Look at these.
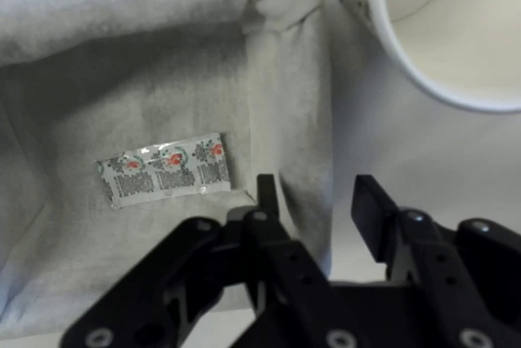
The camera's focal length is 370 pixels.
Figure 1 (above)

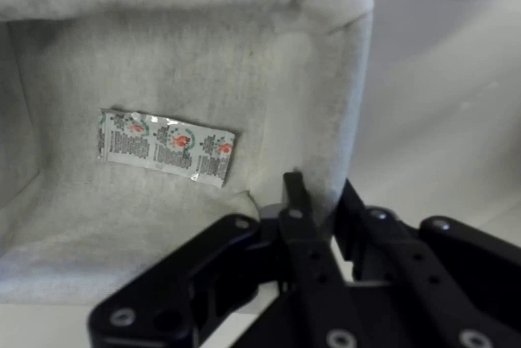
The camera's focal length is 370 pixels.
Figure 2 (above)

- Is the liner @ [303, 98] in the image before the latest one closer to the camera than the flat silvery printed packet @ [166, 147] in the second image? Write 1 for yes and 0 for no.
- 1
